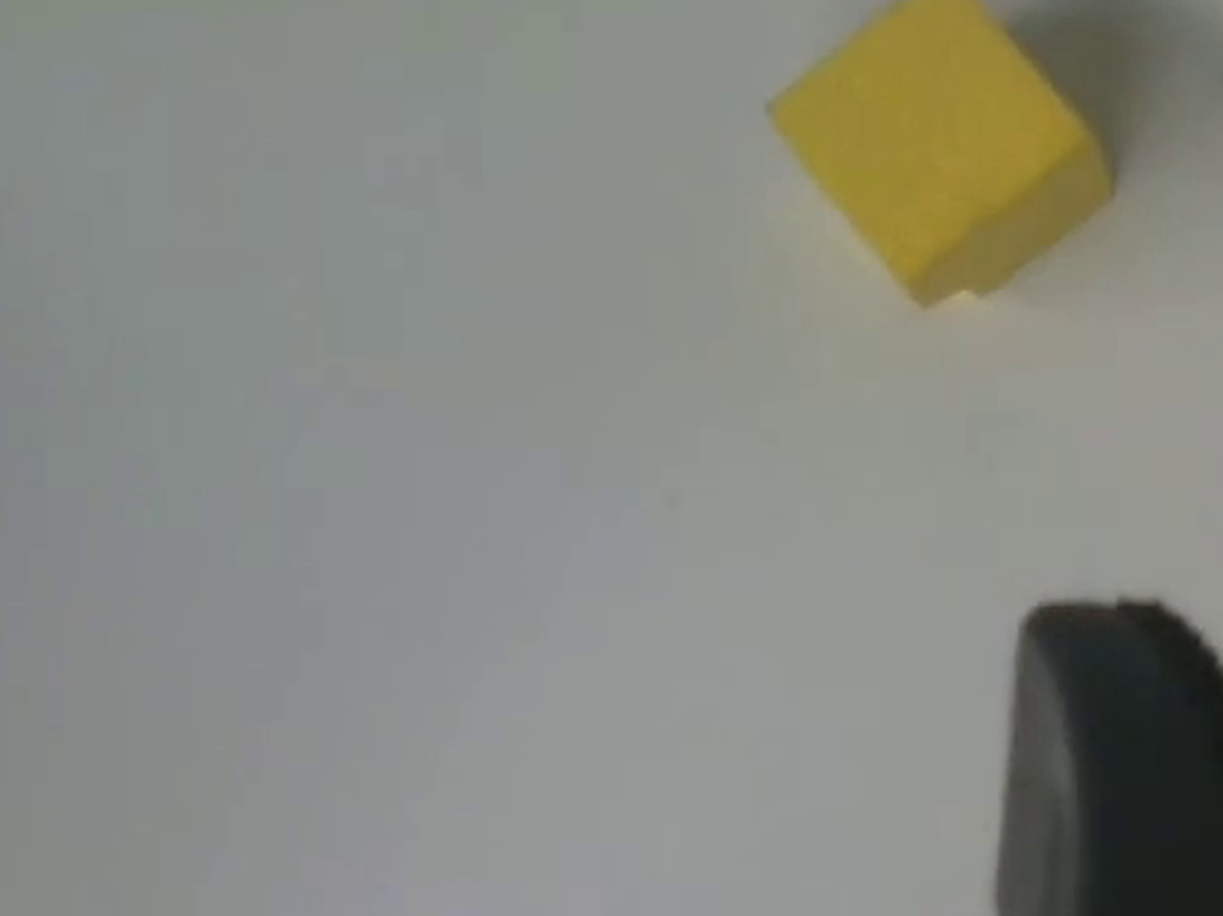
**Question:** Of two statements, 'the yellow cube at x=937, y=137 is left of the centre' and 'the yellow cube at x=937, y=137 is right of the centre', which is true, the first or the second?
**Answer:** the second

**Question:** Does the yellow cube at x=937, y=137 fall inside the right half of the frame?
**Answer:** yes

